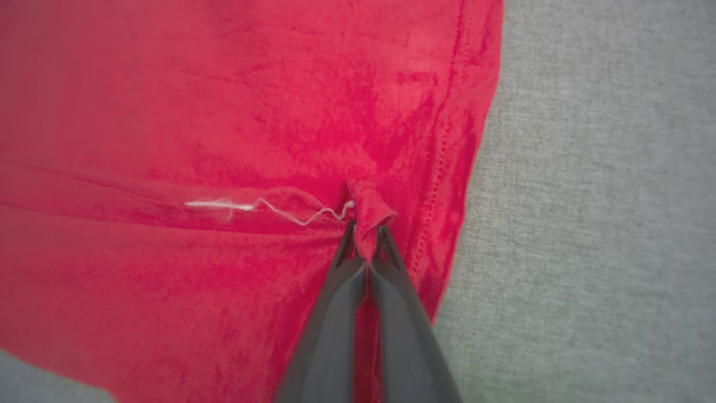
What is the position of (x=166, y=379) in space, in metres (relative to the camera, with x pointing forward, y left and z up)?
(0.097, 0.069, -0.065)

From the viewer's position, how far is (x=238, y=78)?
0.401 ft

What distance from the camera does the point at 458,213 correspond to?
96mm

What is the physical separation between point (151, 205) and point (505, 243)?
139 millimetres

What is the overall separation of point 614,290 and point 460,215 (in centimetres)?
5.4

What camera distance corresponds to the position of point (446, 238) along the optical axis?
0.095 metres

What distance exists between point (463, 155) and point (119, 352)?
150 millimetres

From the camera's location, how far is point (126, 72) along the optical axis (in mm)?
133

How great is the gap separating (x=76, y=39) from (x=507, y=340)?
251 mm

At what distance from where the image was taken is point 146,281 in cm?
10.7

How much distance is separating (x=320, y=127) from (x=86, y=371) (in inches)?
5.26

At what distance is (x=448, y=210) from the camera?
0.316 ft

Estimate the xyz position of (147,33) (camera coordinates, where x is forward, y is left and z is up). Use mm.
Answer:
(136, 108, 88)

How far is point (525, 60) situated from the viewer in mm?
110

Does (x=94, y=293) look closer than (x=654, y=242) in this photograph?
No

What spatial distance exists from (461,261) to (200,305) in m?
0.097

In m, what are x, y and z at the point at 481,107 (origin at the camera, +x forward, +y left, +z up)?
(0.104, -0.048, 0.036)

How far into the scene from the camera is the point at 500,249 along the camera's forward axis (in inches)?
3.67

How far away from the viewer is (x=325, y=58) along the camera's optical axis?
11.8 centimetres
